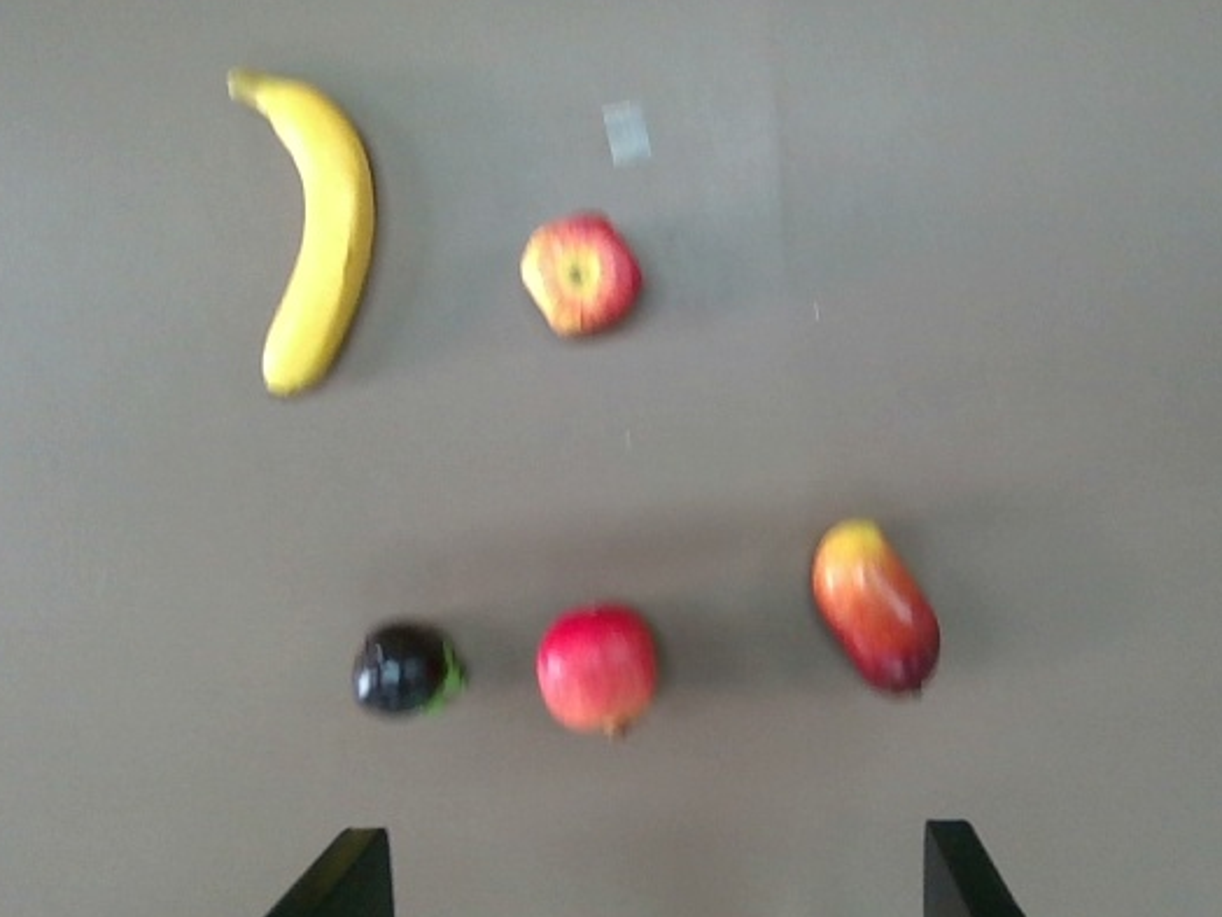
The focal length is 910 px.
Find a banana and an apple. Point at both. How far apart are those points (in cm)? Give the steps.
Banana: pixel (318, 225), depth ~ 53.6 cm
Apple: pixel (584, 276), depth ~ 52.7 cm
Gap across the image ~ 16.4 cm
Depth gap = 53.6 - 52.7 = 0.9 cm
Distance = sqrt(gap across the image**2 + depth gap**2) = sqrt(16.4**2 + 0.9**2) = 16.4 cm
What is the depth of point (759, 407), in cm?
59.3
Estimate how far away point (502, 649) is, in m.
0.628
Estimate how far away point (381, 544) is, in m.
0.611
